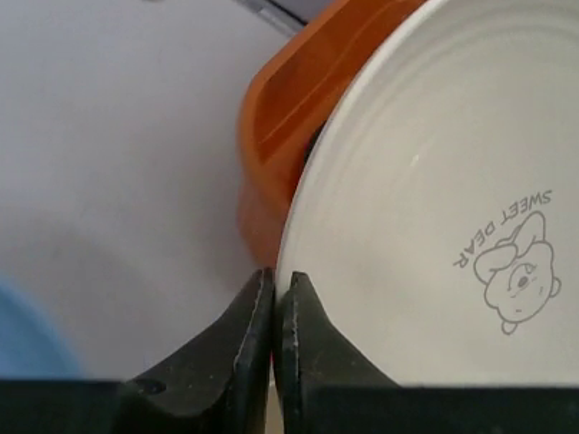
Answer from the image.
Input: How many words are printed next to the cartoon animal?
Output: Two
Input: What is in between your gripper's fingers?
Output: The edge of a cream plate
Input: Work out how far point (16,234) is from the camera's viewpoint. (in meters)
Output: Approximately 0.448 m
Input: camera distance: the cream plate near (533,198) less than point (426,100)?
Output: No
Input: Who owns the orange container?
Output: Can't tell from the photo
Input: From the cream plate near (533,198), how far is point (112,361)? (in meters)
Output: Approximately 0.348 m
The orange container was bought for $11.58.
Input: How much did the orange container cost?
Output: $11.58
